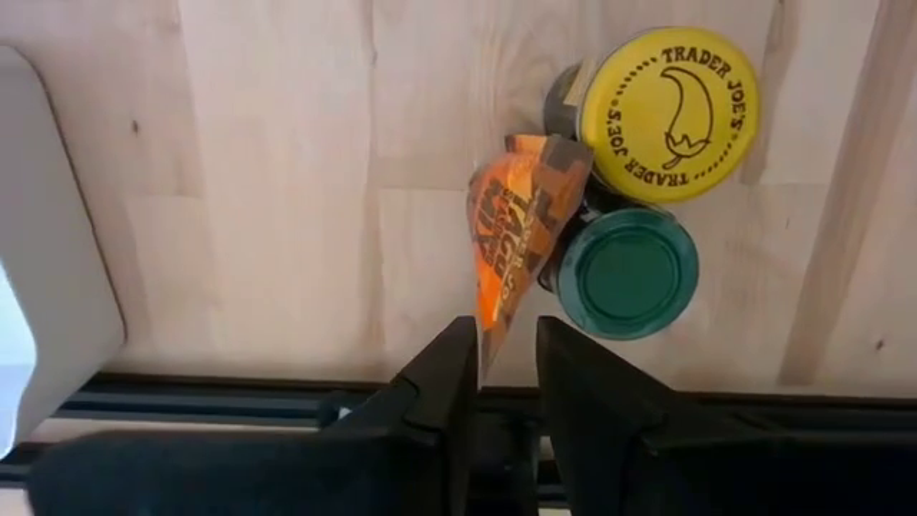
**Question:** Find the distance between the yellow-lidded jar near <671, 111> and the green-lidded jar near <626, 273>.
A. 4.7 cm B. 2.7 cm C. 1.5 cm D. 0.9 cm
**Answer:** A.

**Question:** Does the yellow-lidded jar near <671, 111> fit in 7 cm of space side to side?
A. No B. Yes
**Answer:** B.

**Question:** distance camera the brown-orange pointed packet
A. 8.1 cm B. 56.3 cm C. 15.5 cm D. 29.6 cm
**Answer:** C.

